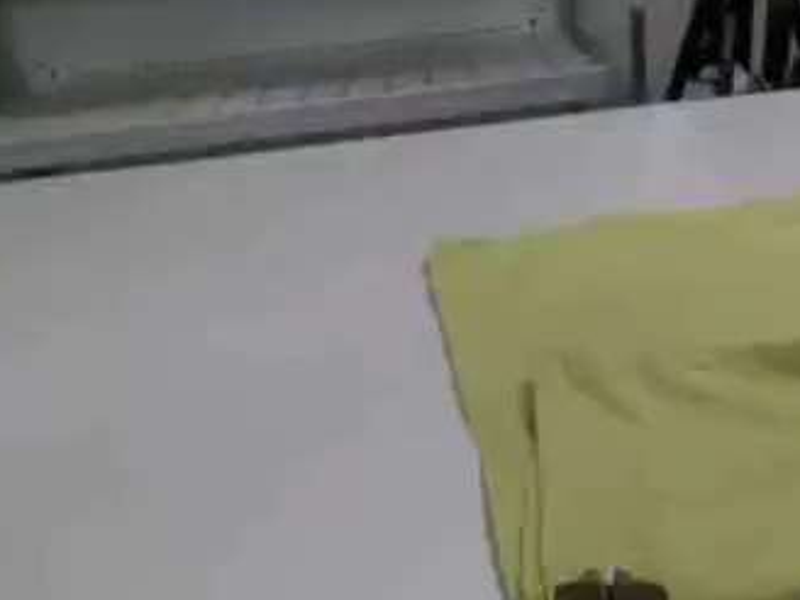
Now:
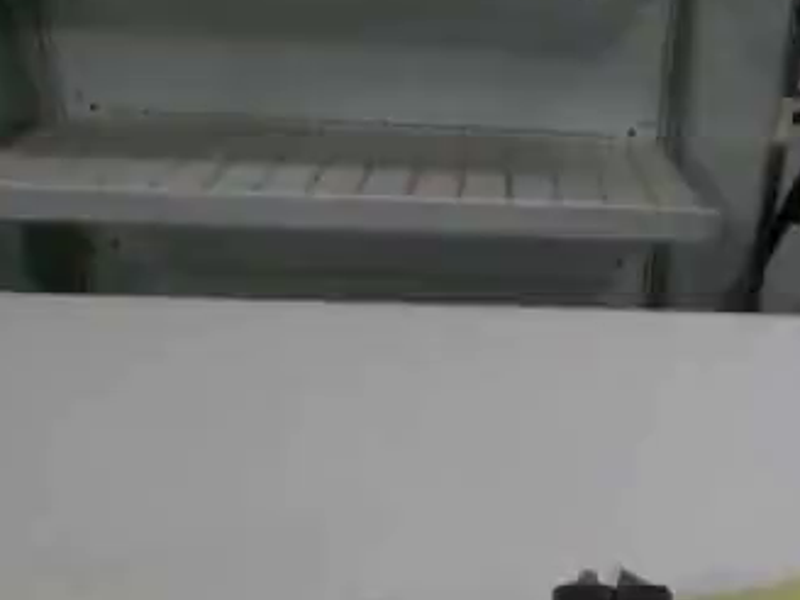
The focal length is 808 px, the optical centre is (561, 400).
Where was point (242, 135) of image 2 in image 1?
[191, 75]
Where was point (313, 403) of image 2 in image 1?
[292, 197]
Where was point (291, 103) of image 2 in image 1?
[228, 42]
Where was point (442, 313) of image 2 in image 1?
[375, 144]
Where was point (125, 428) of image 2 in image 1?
[171, 224]
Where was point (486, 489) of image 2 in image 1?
[411, 216]
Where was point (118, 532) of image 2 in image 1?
[186, 263]
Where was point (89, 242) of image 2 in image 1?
hidden
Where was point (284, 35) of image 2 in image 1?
out of view
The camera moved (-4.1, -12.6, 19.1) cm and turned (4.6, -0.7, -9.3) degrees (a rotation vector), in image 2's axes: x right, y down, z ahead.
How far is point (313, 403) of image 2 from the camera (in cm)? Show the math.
Match in image 1: (292, 197)
Lens distortion: small
With the camera's turn undone = (292, 197) rotated by (-4.6, 0.7, 9.3) degrees = (338, 226)
Shift in y = 226 - 403 = -177 px
Pixels from centre = 226 - 400 = -174 px
Depth = (focal length * move down - pixels from centre * move ahead) / shift = (808 * (-12.6) - (-174) * 19.1) / (-177) = (-10180.8 - (-3323.4)) / (-177) = -6857.4 / (-177) = 38.7 cm
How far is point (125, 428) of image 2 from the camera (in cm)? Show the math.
Match in image 1: (171, 224)
Lens distortion: small
With the camera's turn undone = (171, 224) rotated by (-4.6, 0.7, 9.3) degrees = (217, 233)
Shift in y = 233 - 428 = -195 px
Pixels from centre = 233 - 400 = -167 px
Depth = (focal length * move down - pixels from centre * move ahead) / shift = (808 * (-12.6) - (-167) * 19.1) / (-195) = (-10180.8 - (-3189.7)) / (-195) = -6991.1 / (-195) = 35.9 cm
